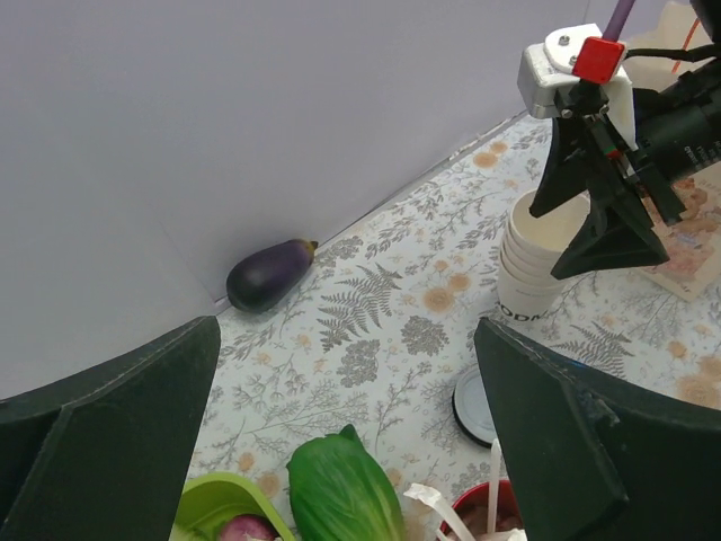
For the eggplant near (268, 273), the width is 7 centimetres.
The z-distance from the camera to the red cup is 35 centimetres.
Judging by eye, the eggplant near (268, 273) is 59 centimetres from the camera.
From one end to the other, the eggplant near (268, 273) is roughly 13 centimetres.
